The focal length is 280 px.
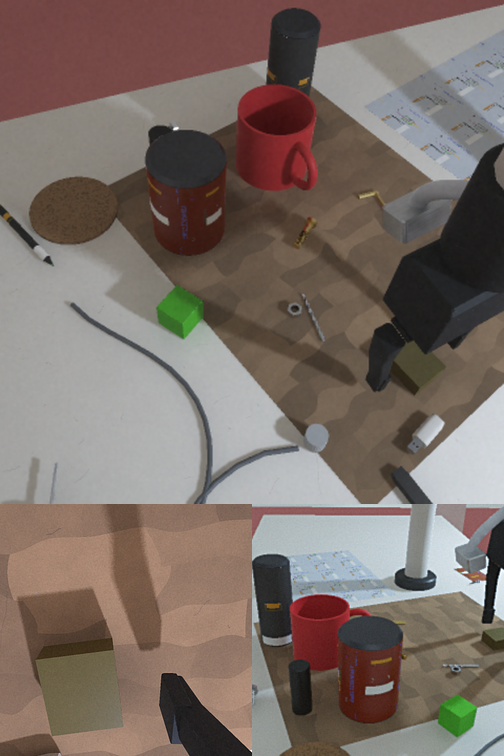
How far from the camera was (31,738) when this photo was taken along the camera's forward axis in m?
0.15

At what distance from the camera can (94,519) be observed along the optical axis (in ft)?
0.40

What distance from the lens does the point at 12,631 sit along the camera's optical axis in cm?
13.3

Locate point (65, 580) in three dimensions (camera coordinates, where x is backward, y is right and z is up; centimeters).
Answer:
(-12.8, -2.8, 2.3)

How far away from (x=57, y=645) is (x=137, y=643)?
0.131 feet

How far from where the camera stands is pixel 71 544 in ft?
0.41

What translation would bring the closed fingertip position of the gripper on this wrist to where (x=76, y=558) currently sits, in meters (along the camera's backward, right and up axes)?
(0.001, 0.000, 0.060)

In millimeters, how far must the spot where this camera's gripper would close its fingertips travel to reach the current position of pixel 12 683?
38

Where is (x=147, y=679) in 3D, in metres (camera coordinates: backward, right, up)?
(-0.146, 0.011, -0.026)

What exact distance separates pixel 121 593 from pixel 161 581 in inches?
0.79

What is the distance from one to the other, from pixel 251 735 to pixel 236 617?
0.238 ft

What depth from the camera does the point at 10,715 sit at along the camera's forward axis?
14.5cm

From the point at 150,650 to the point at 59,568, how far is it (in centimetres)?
6.0

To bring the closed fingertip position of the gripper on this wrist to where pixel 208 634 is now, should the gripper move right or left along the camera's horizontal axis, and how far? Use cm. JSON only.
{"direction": "right", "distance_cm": 6.5}

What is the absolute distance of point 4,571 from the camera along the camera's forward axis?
0.12 metres

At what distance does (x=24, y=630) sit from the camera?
13.3 cm

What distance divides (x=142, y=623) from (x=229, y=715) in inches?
2.90

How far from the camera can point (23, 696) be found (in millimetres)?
143

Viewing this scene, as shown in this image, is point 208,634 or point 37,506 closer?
point 37,506

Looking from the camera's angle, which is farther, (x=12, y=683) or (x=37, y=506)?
(x=12, y=683)

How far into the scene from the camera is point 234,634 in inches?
5.62

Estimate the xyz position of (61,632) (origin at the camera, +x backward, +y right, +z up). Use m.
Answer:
(-0.135, -0.032, -0.001)
